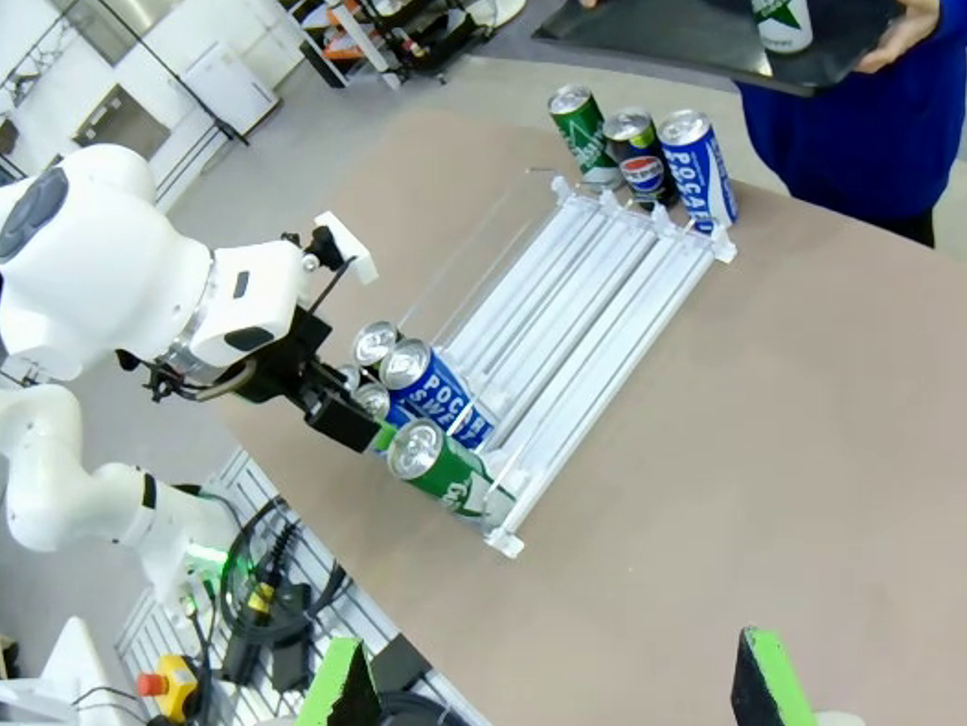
farther target (the rack at 565,311, the green can at 427,458): rack
the green can at 427,458 → the rack at 565,311 length (meters): 0.260
the green can at 427,458 width (meters): 0.046
